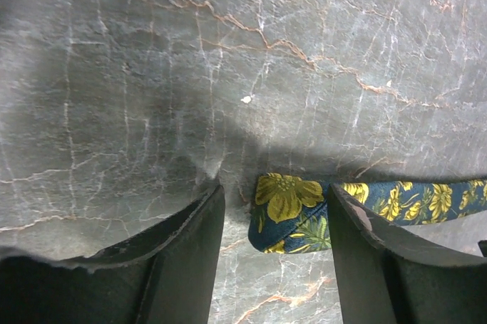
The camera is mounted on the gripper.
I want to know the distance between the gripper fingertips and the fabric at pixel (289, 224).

around 1.7 cm

